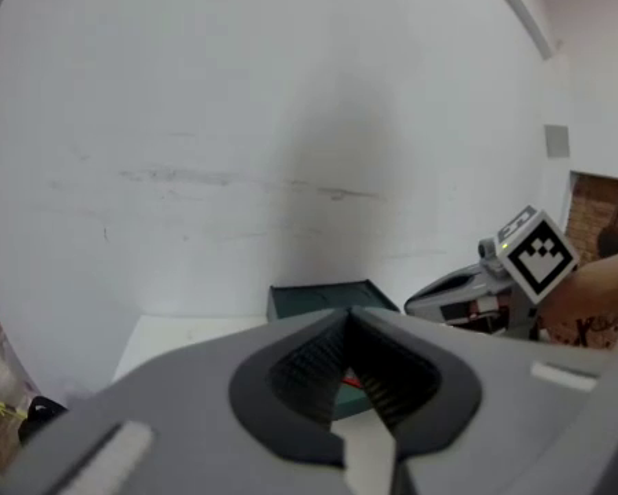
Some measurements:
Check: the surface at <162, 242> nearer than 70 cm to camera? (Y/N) Y
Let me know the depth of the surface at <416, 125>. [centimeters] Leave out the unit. 39
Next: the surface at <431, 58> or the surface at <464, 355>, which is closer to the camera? surface at <464, 355>
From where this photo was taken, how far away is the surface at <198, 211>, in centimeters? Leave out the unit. 34
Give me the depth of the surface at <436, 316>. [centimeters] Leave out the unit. 21
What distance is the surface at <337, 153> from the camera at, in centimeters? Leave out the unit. 37
